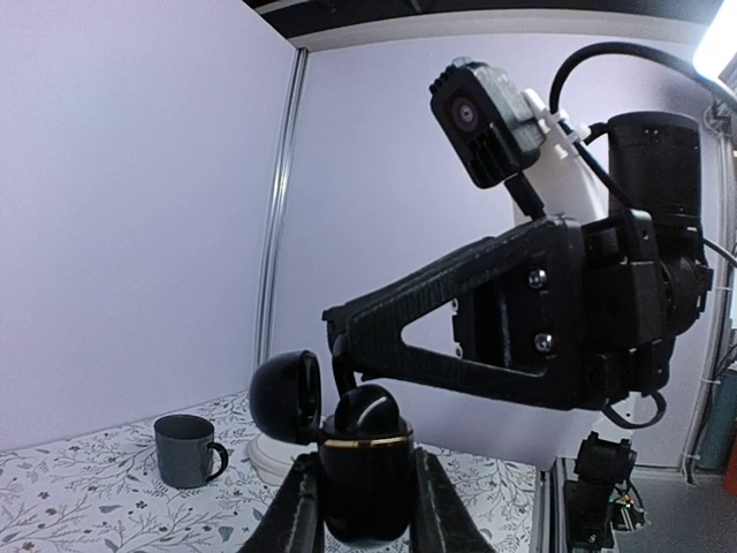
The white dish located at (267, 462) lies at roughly 22.1 in from the camera.
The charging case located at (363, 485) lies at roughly 2.9 in from the camera.
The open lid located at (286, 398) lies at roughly 3.2 in from the camera.
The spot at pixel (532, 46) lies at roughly 28.5 in from the camera.
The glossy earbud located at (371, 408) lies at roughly 3.2 in from the camera.
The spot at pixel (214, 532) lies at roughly 15.2 in from the camera.
